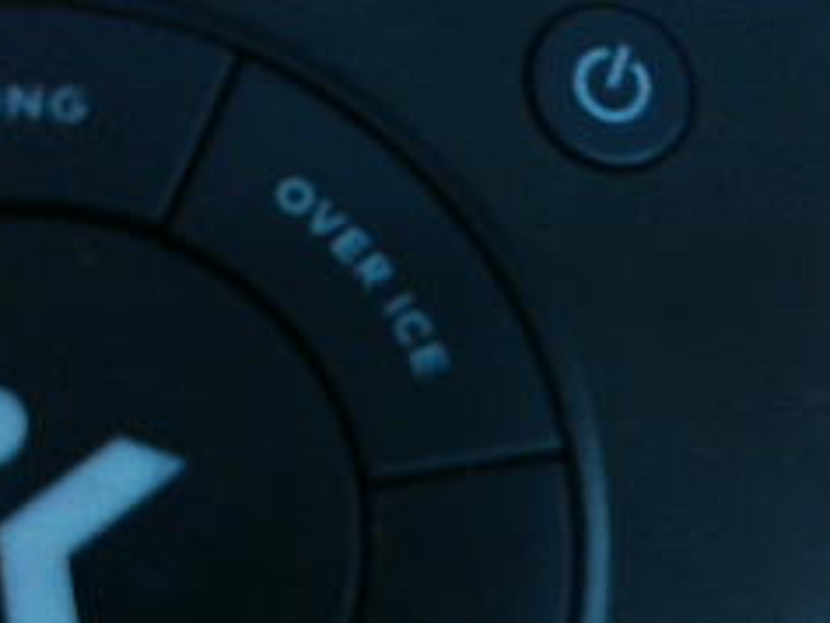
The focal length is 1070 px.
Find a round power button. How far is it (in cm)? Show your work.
Position in the image: (611, 85)
Opposite edges: (534, 87), (688, 87)
Size in the image = 688 - 534 = 154 px
Actual size ≈ 1.1 cm
Depth = focal length × actual size / size in the image = 1070 × 1.1 / 154 = 7.6 cm
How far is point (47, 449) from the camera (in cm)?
6.3
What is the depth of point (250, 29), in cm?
7.1
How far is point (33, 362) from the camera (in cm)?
6.4
